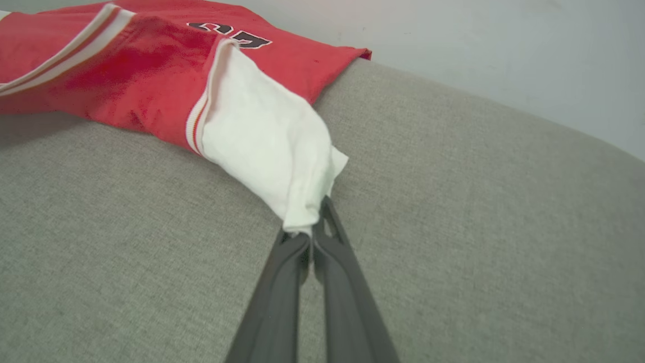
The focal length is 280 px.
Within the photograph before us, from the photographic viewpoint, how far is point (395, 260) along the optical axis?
0.590ft

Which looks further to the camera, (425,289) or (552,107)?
(552,107)

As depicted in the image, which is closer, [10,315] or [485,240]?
[10,315]

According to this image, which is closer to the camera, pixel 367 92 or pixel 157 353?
pixel 157 353

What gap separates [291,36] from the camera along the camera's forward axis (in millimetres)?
344

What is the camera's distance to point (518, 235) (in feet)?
0.676

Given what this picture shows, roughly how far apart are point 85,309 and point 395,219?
19.7 centimetres

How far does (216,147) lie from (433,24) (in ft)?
1.363

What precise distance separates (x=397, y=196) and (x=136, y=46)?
0.217m

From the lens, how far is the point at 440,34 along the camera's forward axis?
16.85 inches

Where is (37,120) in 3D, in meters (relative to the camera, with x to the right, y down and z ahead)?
(-0.231, -0.050, 0.203)

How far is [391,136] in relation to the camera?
246 mm

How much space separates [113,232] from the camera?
0.163m

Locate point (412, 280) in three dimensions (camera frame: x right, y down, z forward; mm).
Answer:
(57, 62, 174)

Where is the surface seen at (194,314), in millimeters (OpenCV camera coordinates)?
(-71, 74, 146)

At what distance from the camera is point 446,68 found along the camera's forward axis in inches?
18.12

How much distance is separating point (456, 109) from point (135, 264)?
1.024 feet

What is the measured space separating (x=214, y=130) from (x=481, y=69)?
45.1cm

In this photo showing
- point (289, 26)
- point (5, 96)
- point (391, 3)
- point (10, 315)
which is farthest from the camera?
point (289, 26)

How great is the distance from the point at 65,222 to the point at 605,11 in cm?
59.8

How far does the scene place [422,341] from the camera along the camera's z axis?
0.155m

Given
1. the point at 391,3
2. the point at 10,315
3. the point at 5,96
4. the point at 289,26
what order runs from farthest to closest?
the point at 289,26, the point at 391,3, the point at 5,96, the point at 10,315

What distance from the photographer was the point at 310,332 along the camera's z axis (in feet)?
0.490
